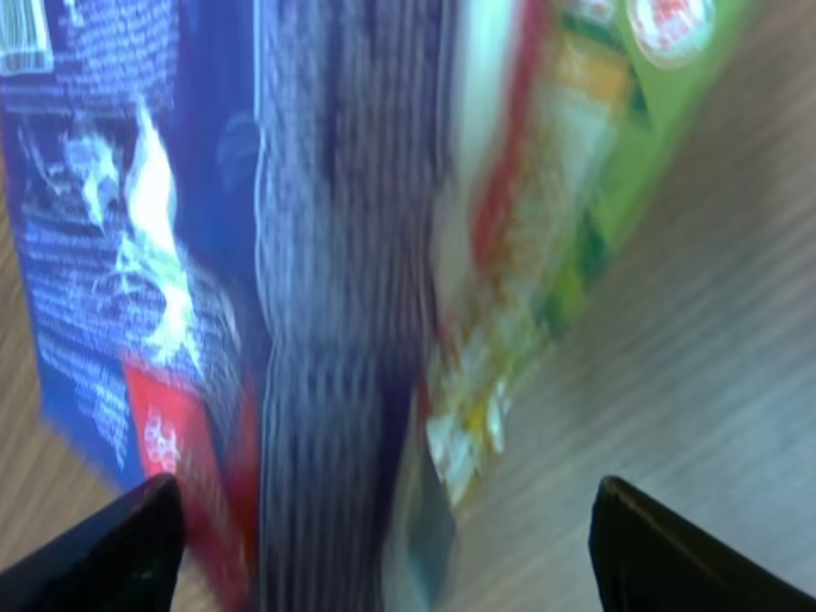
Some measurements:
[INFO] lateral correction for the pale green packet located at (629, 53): Right.
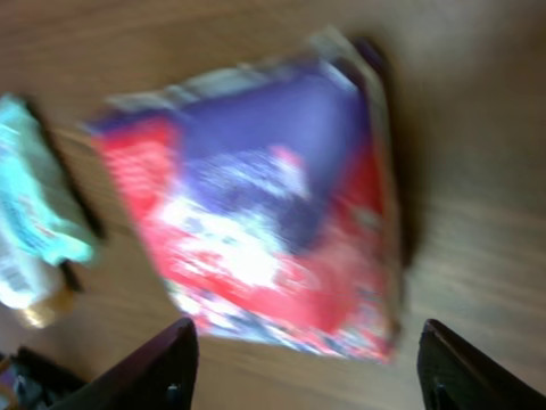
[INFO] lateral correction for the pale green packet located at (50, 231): Left.
